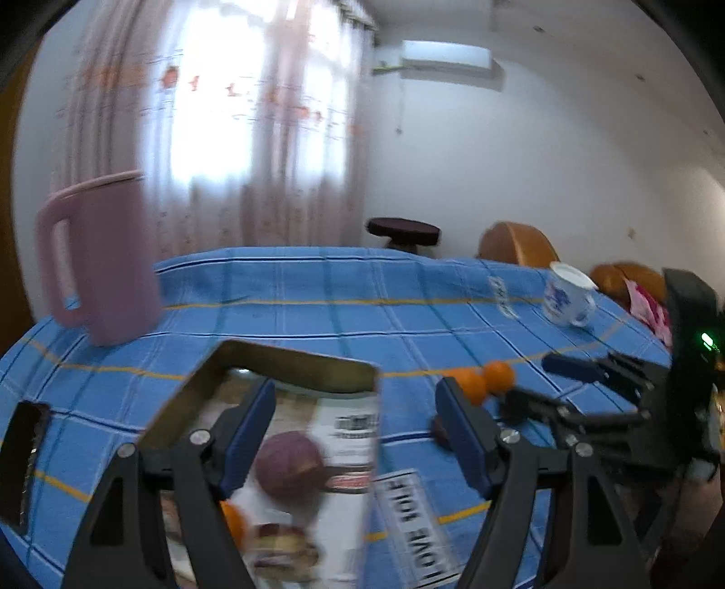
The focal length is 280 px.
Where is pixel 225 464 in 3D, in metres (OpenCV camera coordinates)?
(-0.038, 0.046, 0.067)

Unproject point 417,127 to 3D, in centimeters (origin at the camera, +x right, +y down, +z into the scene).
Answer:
(58.2, -168.2, 211.4)

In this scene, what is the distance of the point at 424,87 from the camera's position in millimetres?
1900

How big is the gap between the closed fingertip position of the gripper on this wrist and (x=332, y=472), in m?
0.094

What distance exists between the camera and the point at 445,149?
2.122m

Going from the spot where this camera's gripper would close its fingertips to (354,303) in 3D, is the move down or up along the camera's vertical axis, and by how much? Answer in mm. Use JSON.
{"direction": "up", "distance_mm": 44}

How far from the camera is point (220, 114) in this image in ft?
2.917

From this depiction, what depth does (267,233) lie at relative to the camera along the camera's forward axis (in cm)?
136.7

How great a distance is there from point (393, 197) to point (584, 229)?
1960 millimetres

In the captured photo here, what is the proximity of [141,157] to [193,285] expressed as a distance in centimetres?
72.6

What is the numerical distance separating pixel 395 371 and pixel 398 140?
2.572 m

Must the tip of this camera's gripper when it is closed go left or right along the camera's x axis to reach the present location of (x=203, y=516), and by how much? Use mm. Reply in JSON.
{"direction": "left", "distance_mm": 36}

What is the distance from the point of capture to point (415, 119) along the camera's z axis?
2082 mm

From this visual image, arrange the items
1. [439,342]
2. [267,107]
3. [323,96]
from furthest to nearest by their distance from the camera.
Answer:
[323,96]
[267,107]
[439,342]

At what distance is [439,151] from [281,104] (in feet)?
5.173

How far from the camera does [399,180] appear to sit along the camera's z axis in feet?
7.825

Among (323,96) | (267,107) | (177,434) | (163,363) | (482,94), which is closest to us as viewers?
(177,434)

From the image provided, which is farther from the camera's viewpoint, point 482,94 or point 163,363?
point 482,94

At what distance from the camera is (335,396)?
246mm

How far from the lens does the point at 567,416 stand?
120mm

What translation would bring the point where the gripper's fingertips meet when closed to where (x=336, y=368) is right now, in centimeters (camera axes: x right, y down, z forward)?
(-1.5, 1.5, 10.3)

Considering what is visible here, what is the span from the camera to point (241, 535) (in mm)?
110

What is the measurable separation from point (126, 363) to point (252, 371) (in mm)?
165

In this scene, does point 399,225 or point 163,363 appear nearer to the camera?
point 163,363

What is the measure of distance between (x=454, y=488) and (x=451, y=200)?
2560mm

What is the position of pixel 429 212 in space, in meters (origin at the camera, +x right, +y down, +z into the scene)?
(0.699, -0.913, 2.415)

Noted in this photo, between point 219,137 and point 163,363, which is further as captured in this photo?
point 219,137
